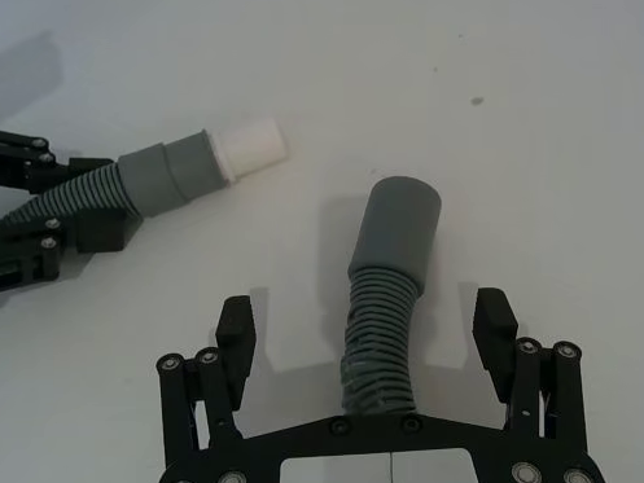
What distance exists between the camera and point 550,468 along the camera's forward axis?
0.103 meters

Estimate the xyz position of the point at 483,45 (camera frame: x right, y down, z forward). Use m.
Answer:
(0.070, -0.085, 0.219)

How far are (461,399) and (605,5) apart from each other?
18.6 cm

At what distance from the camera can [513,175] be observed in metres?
0.185

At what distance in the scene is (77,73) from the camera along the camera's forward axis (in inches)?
9.85

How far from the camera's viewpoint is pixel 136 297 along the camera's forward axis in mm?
185

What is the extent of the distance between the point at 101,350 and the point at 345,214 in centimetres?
9.7

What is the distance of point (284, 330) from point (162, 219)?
6.9 cm

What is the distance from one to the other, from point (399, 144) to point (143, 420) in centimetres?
13.4

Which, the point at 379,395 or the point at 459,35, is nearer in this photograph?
the point at 379,395

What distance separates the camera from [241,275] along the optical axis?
183 millimetres

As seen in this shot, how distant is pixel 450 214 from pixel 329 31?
0.112 m

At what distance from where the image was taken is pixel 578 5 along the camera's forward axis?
221mm

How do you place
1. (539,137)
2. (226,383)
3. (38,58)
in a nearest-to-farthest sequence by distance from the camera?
(226,383) → (539,137) → (38,58)

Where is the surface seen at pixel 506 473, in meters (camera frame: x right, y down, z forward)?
(0.038, 0.048, 0.102)

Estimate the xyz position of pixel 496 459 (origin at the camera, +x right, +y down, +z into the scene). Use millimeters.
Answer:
(37, 46, 105)

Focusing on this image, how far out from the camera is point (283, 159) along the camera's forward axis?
8.08 inches

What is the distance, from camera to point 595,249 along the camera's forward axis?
6.57 inches

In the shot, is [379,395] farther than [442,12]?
No

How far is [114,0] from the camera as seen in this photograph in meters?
0.273

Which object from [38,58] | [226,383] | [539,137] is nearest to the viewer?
[226,383]

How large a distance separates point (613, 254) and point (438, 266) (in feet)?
0.190

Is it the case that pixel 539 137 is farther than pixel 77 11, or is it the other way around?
pixel 77 11
